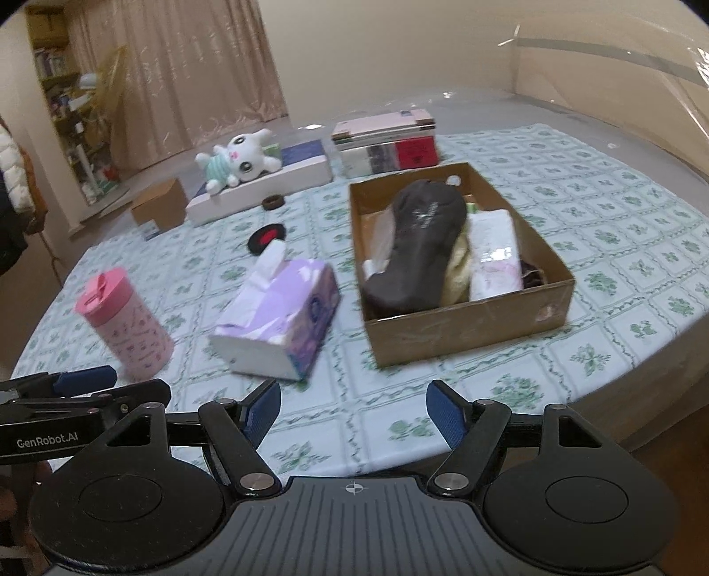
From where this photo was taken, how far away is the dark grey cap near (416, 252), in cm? 30.1cm
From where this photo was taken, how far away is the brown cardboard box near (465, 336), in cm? 30.4cm
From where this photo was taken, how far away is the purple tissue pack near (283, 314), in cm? 31.7cm
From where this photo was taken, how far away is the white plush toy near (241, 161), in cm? 67.0cm
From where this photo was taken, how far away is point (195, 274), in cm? 56.3cm
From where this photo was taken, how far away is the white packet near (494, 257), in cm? 31.9cm
